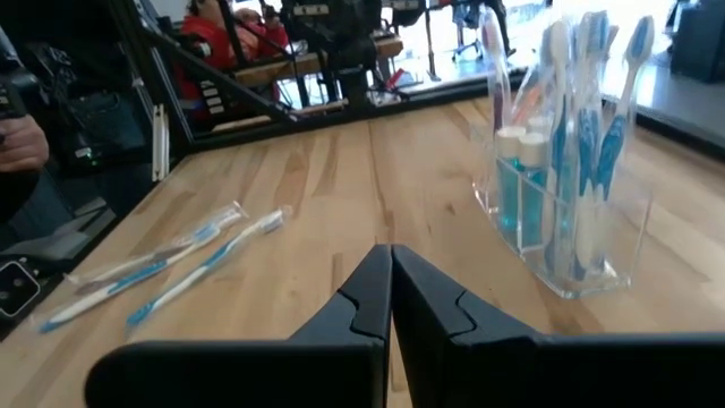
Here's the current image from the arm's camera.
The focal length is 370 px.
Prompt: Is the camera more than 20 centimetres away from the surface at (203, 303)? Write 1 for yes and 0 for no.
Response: 1

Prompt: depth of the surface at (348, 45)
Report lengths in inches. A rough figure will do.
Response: Roughly 21 inches

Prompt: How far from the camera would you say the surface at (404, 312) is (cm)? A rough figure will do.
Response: Roughly 9 centimetres

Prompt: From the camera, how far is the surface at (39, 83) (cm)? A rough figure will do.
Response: Roughly 68 centimetres

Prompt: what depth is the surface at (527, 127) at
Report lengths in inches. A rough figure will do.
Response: Roughly 12 inches

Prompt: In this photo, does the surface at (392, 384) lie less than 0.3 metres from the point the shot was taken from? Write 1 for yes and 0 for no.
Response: 1

